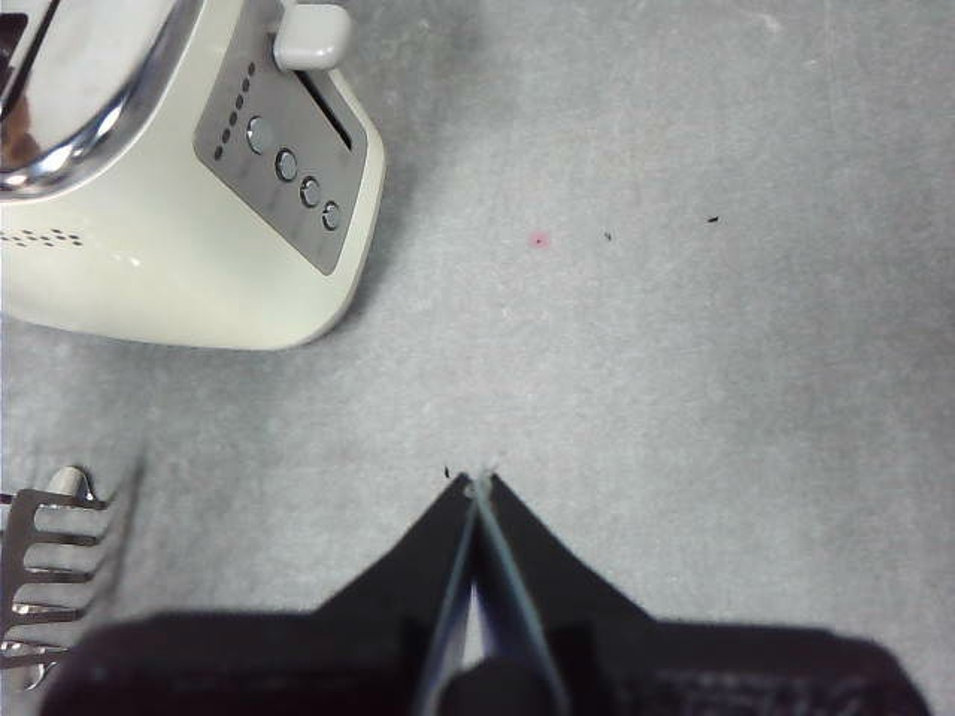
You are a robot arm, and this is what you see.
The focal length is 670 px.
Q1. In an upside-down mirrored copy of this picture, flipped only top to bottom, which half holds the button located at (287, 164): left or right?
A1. Left.

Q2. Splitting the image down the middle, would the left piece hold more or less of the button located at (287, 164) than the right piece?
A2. More.

